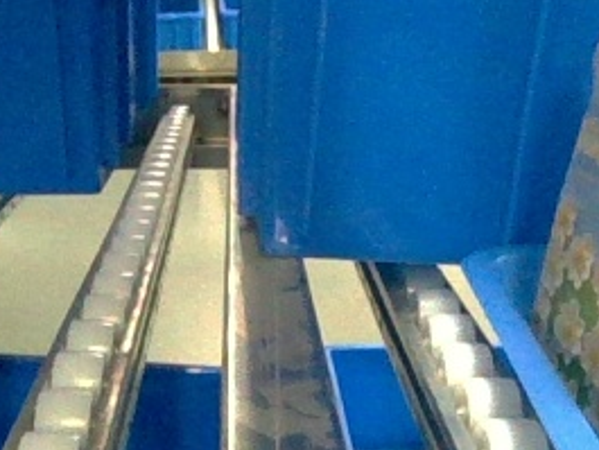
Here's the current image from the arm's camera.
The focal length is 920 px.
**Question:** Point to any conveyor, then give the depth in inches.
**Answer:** (100,385), 15.1 in

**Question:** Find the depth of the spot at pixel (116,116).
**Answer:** 27.8 in

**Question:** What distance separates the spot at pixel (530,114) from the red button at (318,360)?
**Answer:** Not in the image

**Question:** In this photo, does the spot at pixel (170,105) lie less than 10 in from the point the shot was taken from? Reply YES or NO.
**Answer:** NO

